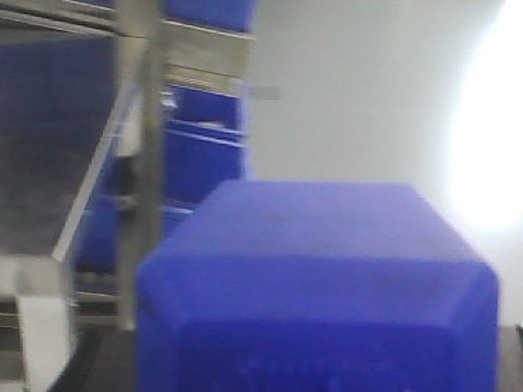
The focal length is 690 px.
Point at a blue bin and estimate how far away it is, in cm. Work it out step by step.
Location: (327, 295)
Endpoints: (138, 363), (495, 363)
Span in the image = 495 − 138 = 357 px
Actual span ≈ 4.0 cm
Depth = focal length × actual span ÷ span in the image = 690 × 4.0 ÷ 357 = 7.7 cm
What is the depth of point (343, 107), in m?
3.248
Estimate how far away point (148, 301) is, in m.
0.076
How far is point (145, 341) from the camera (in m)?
0.078
